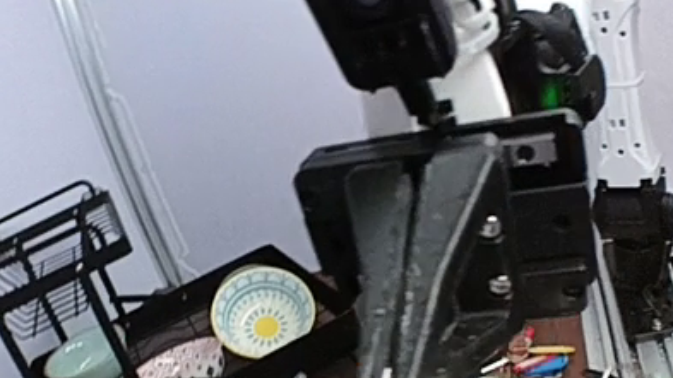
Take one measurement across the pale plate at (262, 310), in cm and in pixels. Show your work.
Real size: about 12.4 cm
Opposite edges: (214, 332), (305, 284)
Size in pixels = sqrt((305 - 214)^2 + (332 - 284)^2) = 103 px
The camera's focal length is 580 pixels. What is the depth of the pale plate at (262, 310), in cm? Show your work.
Distance = focal length * real size / size in pixels = 580 * 12.4 / 103 = 69.8 cm
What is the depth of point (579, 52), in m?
0.280
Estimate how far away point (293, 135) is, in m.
0.882
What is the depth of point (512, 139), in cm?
18.4
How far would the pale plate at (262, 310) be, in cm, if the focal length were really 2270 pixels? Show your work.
Distance = focal length * real size / size in pixels = 2270 * 12.4 / 103 = 273.3 cm
